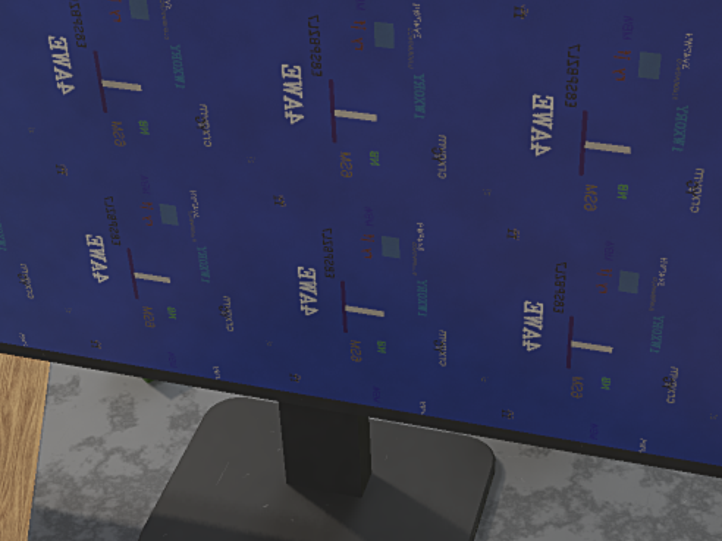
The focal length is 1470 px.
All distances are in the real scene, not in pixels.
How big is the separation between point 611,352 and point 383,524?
0.741ft

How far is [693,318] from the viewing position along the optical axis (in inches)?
32.57

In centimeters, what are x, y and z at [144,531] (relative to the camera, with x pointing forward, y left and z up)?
(99.8, 14.7, -17.7)

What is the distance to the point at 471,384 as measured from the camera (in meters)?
0.907

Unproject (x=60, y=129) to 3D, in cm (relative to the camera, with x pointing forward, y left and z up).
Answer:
(87.7, 17.8, 8.4)

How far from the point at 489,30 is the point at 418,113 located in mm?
68

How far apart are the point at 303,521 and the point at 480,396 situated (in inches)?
6.75

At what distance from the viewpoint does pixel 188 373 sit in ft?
3.193

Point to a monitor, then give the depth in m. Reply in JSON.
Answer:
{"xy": [349, 205], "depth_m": 0.849}

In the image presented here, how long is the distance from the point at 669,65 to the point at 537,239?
136 mm

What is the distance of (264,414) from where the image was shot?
1085 mm

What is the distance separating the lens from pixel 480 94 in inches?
30.65

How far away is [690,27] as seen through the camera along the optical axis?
720 mm

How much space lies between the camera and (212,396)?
1.117 meters

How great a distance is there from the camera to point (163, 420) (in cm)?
109.9
